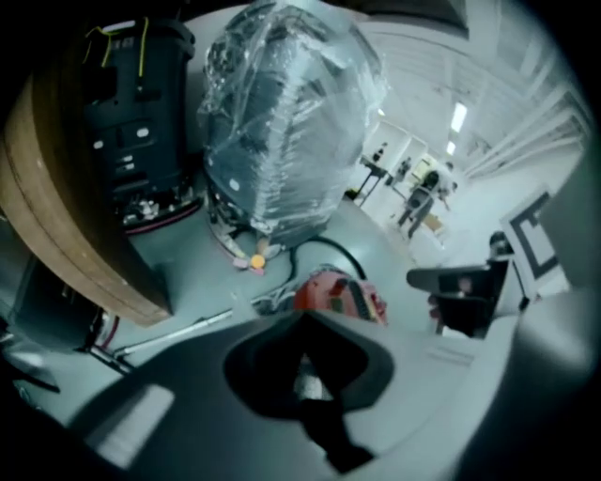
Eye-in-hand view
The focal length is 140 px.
Along the camera's viewing axis, the spot at pixel column 310, row 143 is 15 inches out.
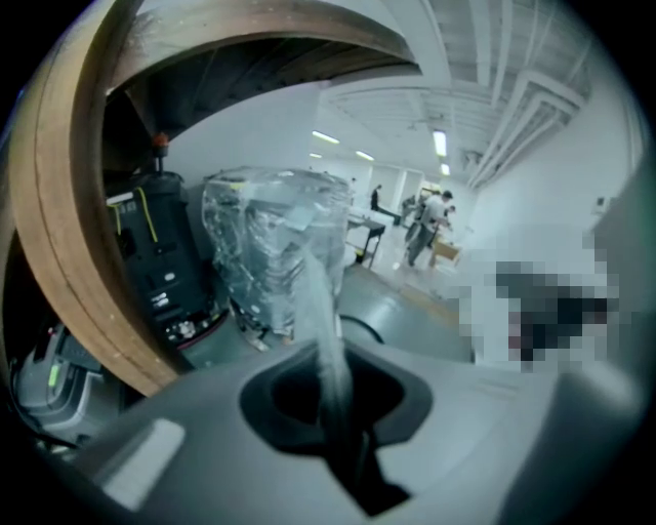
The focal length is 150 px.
Along the camera's viewing axis, the spot at pixel column 208, row 254 is 57 inches out.
